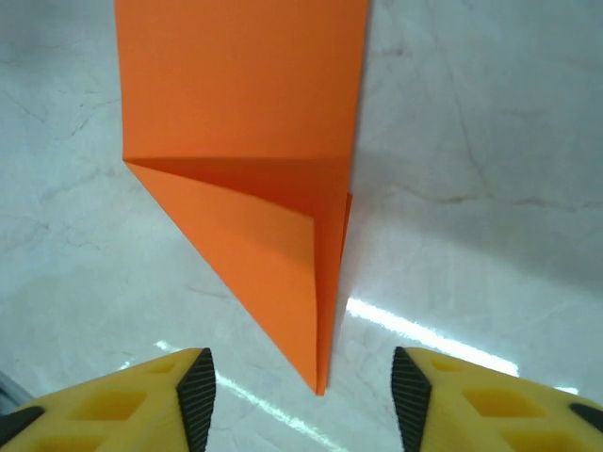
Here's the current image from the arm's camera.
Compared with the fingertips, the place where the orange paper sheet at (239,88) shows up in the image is higher.
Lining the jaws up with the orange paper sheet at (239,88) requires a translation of 26 mm to the left and 56 mm up.
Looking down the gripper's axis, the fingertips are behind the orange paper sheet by 94 mm.
